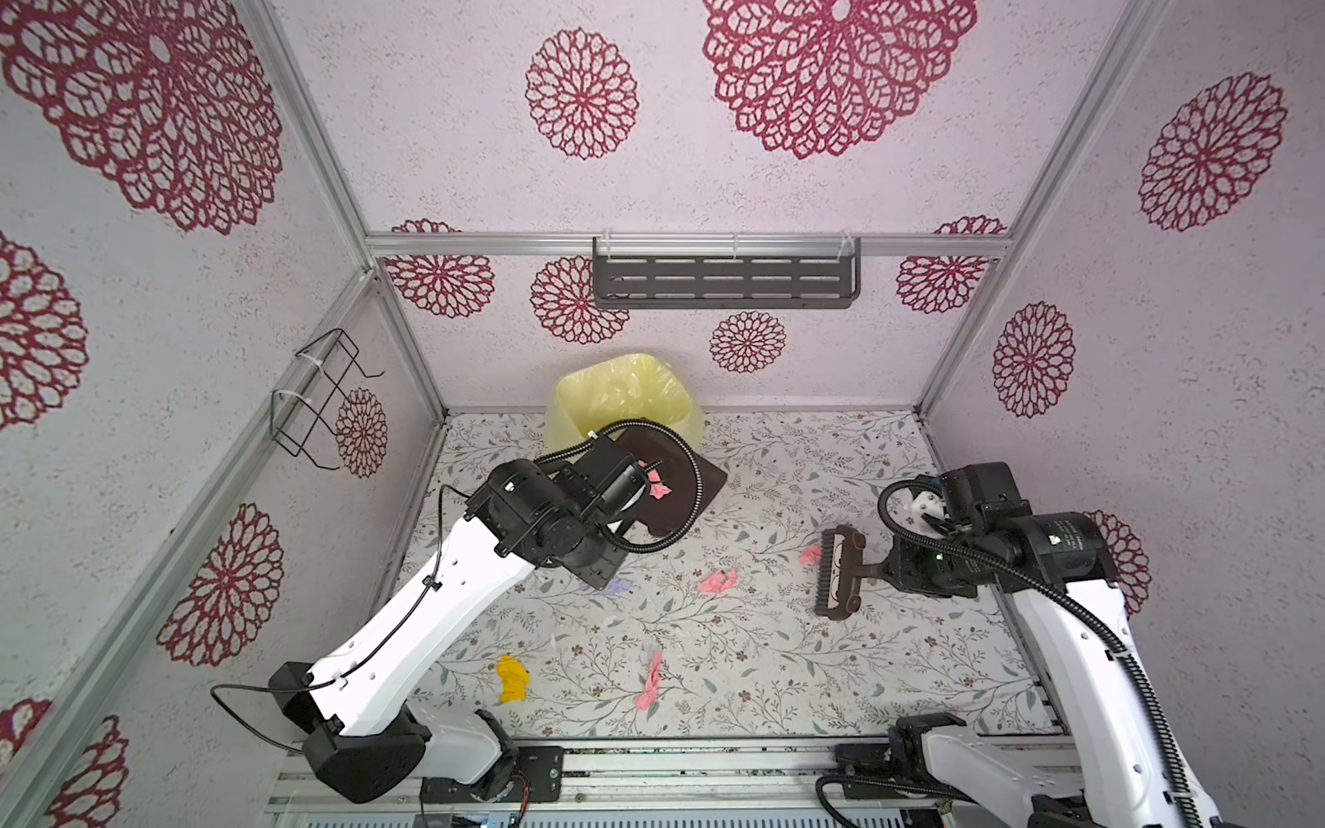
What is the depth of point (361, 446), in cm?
96.7
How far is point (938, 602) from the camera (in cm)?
93.7
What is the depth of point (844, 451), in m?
1.162
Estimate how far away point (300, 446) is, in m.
0.733
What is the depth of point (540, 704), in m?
0.823
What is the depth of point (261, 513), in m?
0.726
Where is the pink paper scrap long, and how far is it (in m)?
(644, 702), 0.814 m
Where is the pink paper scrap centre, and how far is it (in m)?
(721, 581), 0.946 m
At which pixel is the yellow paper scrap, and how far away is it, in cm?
(515, 679), 83.4 cm
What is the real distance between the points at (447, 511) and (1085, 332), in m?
1.190
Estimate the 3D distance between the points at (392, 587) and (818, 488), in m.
0.871
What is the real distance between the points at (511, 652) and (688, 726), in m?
0.318
